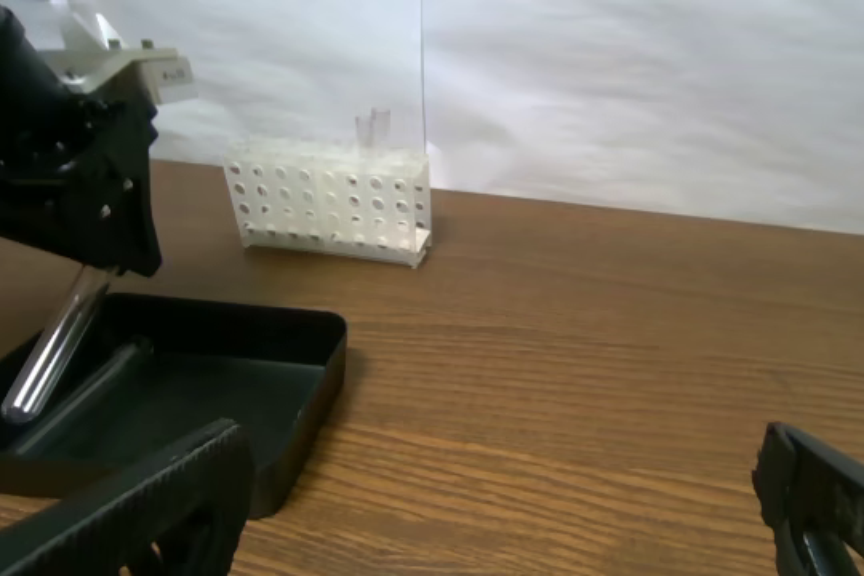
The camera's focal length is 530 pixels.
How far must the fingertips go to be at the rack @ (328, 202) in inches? 16.7
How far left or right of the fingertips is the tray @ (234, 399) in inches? 7.1 left
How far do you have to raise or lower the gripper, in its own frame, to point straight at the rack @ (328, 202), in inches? 3.1 down
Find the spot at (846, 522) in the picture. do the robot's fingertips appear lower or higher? higher
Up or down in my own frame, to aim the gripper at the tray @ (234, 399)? down
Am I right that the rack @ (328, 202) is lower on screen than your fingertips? no
